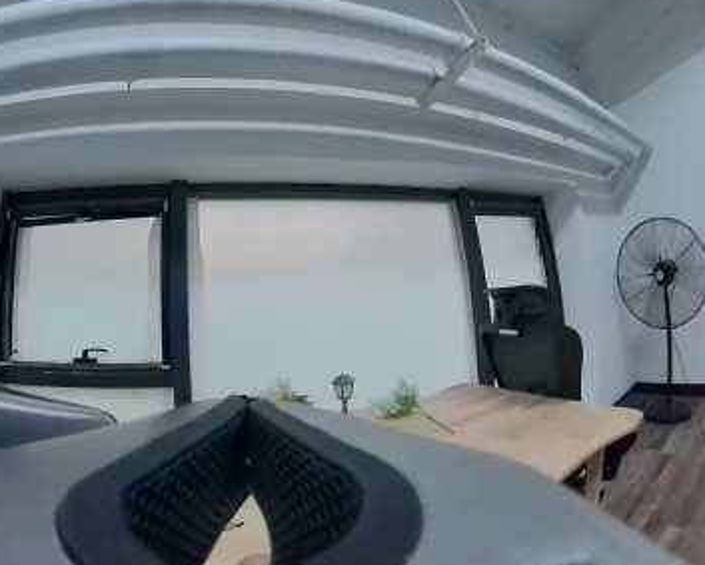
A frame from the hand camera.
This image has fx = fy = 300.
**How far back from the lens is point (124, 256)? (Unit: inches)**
43.1 in

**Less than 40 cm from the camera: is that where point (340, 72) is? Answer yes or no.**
no

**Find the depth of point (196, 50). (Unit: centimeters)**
70.8 cm

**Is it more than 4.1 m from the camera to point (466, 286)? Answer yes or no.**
no

